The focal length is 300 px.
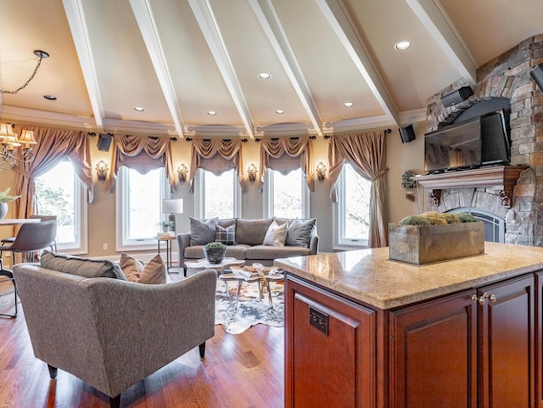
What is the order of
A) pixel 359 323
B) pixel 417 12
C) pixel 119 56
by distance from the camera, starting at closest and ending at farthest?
pixel 359 323 → pixel 417 12 → pixel 119 56

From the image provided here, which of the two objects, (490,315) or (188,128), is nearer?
(490,315)

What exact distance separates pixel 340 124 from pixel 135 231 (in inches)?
175

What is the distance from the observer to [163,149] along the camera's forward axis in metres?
5.92

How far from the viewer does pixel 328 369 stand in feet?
3.96

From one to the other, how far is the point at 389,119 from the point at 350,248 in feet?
8.06

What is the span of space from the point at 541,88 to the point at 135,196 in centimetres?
618

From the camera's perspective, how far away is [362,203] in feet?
19.1

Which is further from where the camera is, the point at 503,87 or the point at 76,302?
the point at 503,87

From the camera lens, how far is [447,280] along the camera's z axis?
3.86 feet

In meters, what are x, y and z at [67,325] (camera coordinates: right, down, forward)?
(-1.15, 0.68, 1.75)

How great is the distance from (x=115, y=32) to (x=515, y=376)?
5247 mm

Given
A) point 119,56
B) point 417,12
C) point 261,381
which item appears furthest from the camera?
point 119,56

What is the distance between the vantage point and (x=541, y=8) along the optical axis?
86.6 inches

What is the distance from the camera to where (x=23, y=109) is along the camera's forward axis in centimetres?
506

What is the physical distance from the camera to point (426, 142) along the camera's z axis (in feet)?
14.8

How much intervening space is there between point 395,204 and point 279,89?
2842 mm

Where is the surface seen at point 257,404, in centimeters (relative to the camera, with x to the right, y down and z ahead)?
(-8, 122, 185)

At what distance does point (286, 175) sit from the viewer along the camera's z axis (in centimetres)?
625

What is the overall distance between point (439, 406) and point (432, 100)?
4.47 m

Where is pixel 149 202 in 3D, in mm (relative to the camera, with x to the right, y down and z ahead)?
(-2405, -38, 6093)

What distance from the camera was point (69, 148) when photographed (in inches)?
209

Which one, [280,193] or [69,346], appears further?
[280,193]
